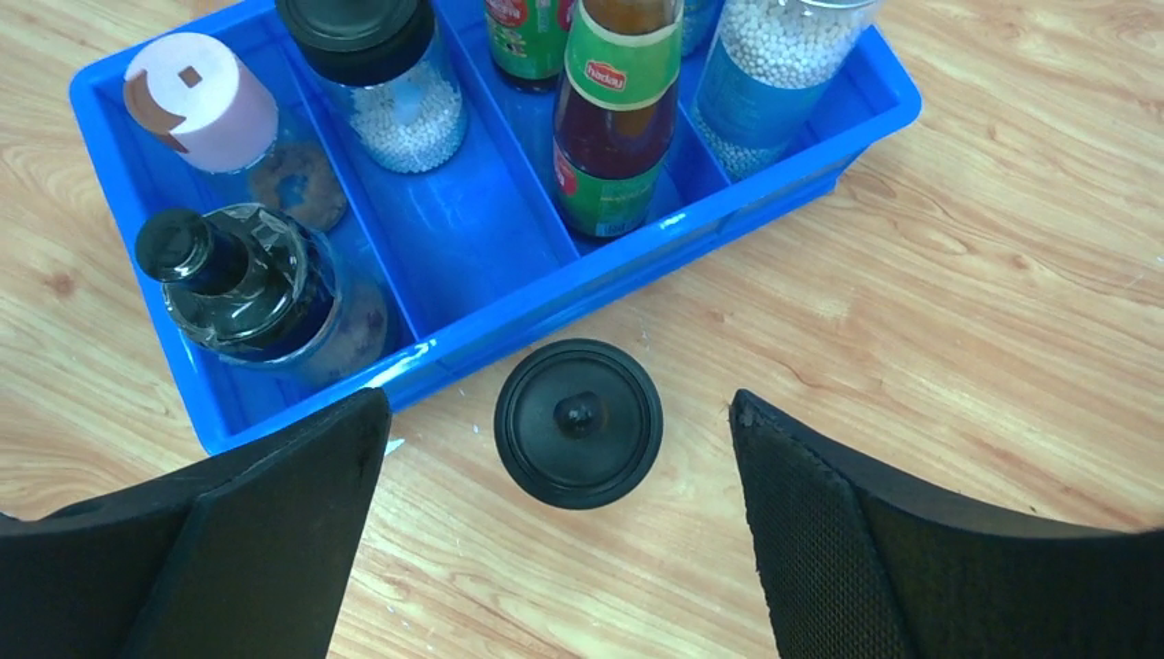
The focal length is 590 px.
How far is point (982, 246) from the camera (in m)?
0.344
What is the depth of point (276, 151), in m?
0.276
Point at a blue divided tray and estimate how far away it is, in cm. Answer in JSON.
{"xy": [490, 278], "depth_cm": 33.3}
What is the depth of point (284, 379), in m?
0.268
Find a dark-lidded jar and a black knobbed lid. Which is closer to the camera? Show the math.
Dark-lidded jar: pixel (369, 41), depth ~ 24.1 cm
Black knobbed lid: pixel (579, 408), depth ~ 17.7 cm
Compare the depths: 17.7 < 24.1
Closer to the camera: black knobbed lid
